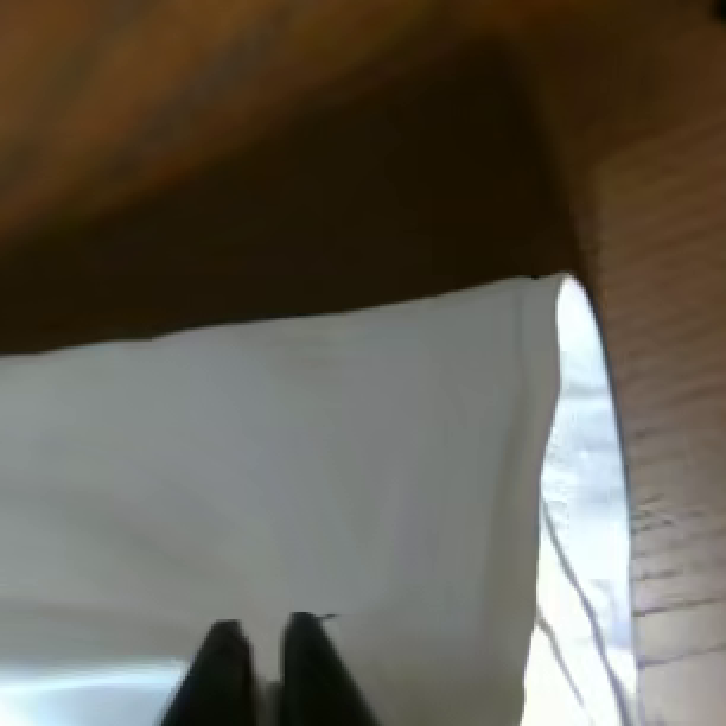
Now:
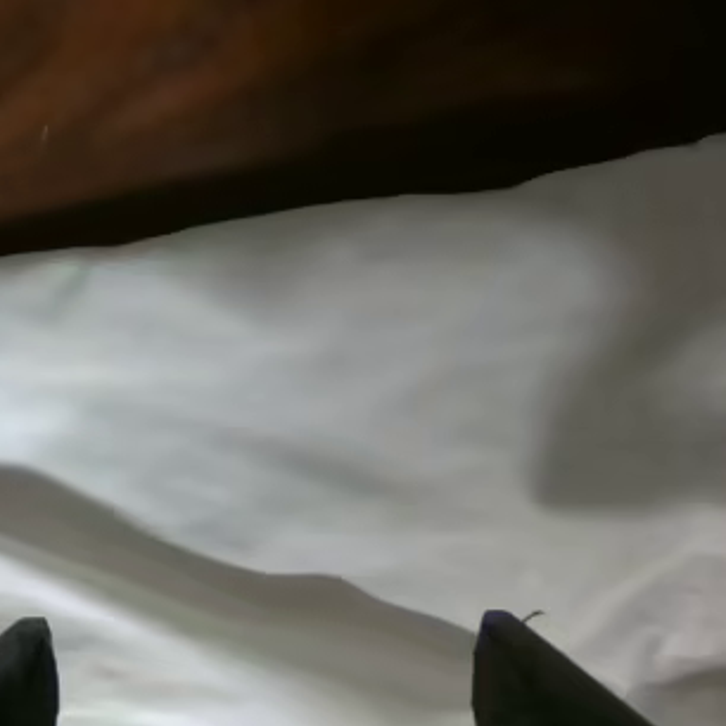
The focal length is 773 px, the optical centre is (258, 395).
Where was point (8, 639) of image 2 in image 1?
on the gripper
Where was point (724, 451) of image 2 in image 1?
[471, 401]
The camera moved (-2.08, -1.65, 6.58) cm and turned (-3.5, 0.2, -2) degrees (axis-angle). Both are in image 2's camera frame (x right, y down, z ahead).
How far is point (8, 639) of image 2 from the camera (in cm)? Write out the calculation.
In image 1: it moves with the camera, so can't triangulate
Estimated depth ~ 8.5 cm
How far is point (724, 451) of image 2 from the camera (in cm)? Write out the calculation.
In image 1: (471, 401)
Lens distortion: small
Without the rotation = (471, 401) rotated by (3.5, -0.2, 2) degrees = (469, 361)
Shift in x = 469 - 724 = -255 px
Pixels from centre = 469 - 258 = 211 px
Depth = (focal length * move right - pixels from centre * move ahead) / shift = (773 * (-2.08) - 211 * 6.58) / (-255) = (-1607.84 - 1388.38) / (-255) = -2996.22 / (-255) = 11.7 cm
